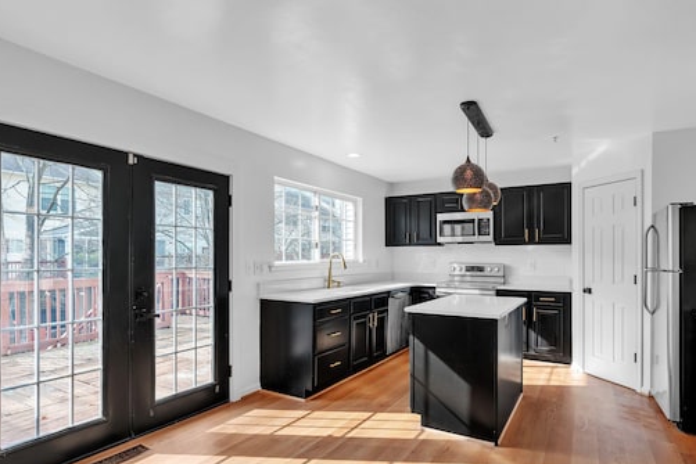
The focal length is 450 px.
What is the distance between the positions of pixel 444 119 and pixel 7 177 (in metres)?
3.02

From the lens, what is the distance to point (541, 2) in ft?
6.44

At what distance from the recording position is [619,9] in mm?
2010

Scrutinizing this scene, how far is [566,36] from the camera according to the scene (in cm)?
228

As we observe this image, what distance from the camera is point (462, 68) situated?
106 inches

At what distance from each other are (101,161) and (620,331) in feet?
15.5

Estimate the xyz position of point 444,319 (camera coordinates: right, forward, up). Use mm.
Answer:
(706, 3262, -642)

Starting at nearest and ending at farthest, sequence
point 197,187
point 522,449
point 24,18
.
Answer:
point 24,18, point 522,449, point 197,187

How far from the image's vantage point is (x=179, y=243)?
135 inches

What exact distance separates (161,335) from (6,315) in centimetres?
104

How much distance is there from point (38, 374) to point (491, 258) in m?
5.35

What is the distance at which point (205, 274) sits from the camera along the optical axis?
3.64 meters

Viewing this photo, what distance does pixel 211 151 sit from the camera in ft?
12.1

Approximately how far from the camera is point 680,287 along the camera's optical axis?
328 centimetres

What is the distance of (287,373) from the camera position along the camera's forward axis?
4.04 metres

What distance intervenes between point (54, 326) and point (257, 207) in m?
1.96

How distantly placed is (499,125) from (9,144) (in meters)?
3.50

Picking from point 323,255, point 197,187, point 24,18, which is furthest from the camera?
point 323,255

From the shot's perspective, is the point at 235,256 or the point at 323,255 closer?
the point at 235,256

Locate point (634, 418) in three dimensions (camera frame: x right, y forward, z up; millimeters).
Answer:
(2272, 3526, -1487)

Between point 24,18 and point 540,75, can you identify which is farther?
point 540,75

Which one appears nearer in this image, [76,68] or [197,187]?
[76,68]

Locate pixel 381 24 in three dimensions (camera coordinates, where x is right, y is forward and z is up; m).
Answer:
(0.16, 2.16, 1.00)
